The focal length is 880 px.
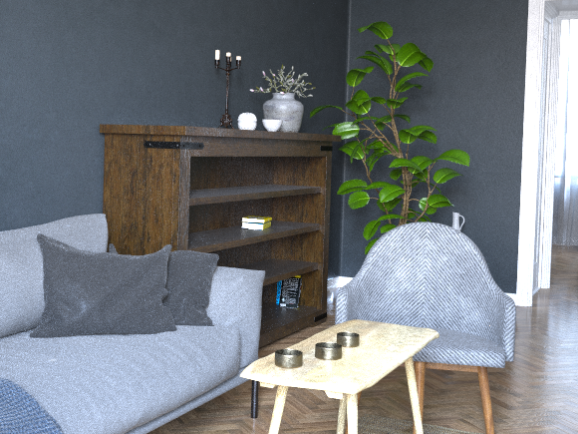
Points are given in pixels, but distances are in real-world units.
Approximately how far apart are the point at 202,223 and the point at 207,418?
4.88 feet

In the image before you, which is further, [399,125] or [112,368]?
[399,125]

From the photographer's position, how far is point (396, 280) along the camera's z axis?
352 centimetres

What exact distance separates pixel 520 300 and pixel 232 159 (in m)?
2.55

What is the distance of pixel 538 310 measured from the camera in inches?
246

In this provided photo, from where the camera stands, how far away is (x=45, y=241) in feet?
10.2

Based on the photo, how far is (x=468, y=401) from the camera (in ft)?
13.0

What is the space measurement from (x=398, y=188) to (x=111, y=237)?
2.14m

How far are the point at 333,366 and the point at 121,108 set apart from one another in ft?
7.37

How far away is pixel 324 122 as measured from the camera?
652cm

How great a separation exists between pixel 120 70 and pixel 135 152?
445 millimetres

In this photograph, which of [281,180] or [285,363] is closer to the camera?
[285,363]

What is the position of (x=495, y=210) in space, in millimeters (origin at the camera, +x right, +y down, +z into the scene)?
(1501, -53, 6489)

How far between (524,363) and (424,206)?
132 centimetres

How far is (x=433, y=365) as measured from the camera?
3.34 m

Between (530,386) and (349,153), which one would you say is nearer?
(530,386)

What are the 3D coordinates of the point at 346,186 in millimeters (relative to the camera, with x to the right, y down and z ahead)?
(385, -210, 5980)

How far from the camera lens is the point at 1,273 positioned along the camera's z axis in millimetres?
2906

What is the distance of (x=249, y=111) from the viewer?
537 cm

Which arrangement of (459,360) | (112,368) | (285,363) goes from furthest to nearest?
(459,360)
(112,368)
(285,363)

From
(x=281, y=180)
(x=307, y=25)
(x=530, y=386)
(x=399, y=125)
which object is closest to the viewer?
(x=530, y=386)

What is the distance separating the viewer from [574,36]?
1051 cm

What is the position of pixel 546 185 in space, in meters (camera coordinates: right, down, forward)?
(2.08, -0.26, 7.21)
